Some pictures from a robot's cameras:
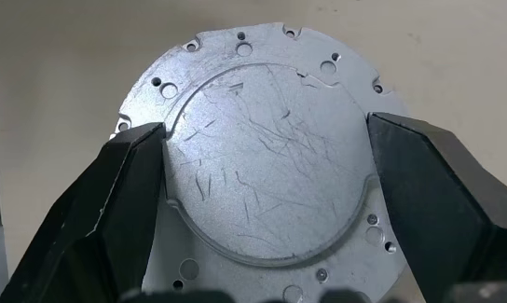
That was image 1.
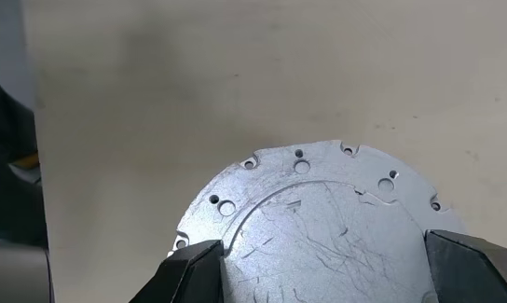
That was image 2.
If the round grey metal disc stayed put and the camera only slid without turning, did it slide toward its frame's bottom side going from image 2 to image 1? Yes.
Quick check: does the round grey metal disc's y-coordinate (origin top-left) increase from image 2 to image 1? No.
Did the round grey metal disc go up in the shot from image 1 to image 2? No.
